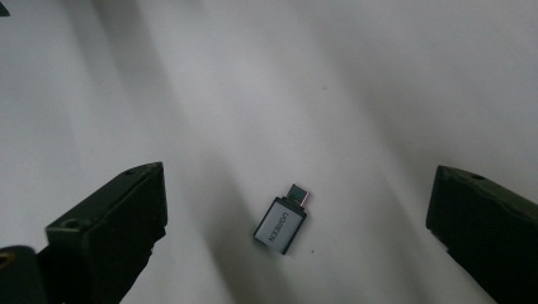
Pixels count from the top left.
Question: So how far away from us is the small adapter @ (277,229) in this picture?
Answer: 0.11 metres

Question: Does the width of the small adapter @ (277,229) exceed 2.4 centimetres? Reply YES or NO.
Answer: NO

